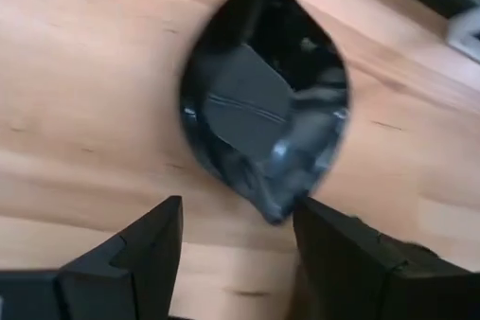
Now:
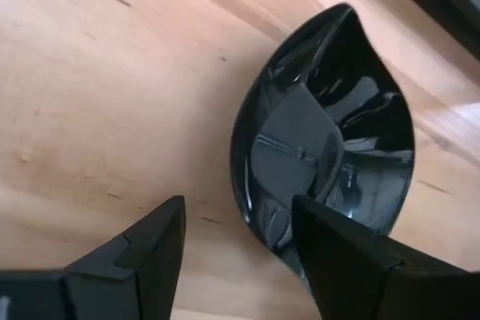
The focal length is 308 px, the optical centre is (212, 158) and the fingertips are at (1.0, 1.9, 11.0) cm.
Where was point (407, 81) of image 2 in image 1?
[352, 34]
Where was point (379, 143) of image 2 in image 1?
[319, 90]
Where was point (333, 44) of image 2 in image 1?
[264, 8]
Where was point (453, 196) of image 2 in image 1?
[407, 133]
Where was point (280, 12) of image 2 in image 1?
out of view
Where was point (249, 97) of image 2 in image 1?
[191, 61]
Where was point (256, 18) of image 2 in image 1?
out of view
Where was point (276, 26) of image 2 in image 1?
out of view
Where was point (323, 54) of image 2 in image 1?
[260, 17]
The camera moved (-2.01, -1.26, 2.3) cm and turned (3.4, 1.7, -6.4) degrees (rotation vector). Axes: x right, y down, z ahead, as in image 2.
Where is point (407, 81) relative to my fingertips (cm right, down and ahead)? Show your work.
In image 1: (352, 34)
Lens distortion: small
Without the rotation = (352, 34) rotated by (-3.4, -1.7, 6.4) degrees = (350, 71)
Disparity in x = 350 − 407 = -57 px
Pixels from centre = 350 − 212 = 138 px
Depth = (focal length × move right − pixels from centre × move ahead) ÷ disparity = (308 × (-2.01) − 138 × 2.3) ÷ (-57) = (-619.08 − 317.4) ÷ (-57) = -936.48 ÷ (-57) = 16.4 cm
Right of the camera = (x − centre x) × depth ÷ focal length = (407 − 212) × 16.4 ÷ 308 = 10.4 cm
Down from the camera = (y − centre y) × depth ÷ focal length = (81 − 158) × 16.4 ÷ 308 = -4.1 cm
Offset = (right, down, depth) − fingertips = (10.4, -4.1, 16.4) − (1.0, 1.9, 11.0) = (9.4, -6.0, 5.4) cm
If I closed now, would that point be between the fingertips? no
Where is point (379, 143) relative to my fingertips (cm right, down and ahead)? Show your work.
In image 1: (319, 90)
Lens distortion: small
Without the rotation = (319, 90) rotated by (-3.4, -1.7, 6.4) degrees = (314, 121)
Disparity in x = 314 − 379 = -65 px
Pixels from centre = 314 − 212 = 102 px
Depth = (focal length × move right − pixels from centre × move ahead) ÷ disparity = (308 × (-2.01) − 102 × 2.3) ÷ (-65) = (-619.08 − 234.6) ÷ (-65) = -853.68 ÷ (-65) = 13.1 cm
Right of the camera = (x − centre x) × depth ÷ focal length = (379 − 212) × 13.1 ÷ 308 = 7.1 cm
Down from the camera = (y − centre y) × depth ÷ focal length = (143 − 158) × 13.1 ÷ 308 = -0.6 cm
Offset = (right, down, depth) − fingertips = (7.1, -0.6, 13.1) − (1.0, 1.9, 11.0) = (6.1, -2.5, 2.1) cm
If I closed now, would that point be between the fingertips? no
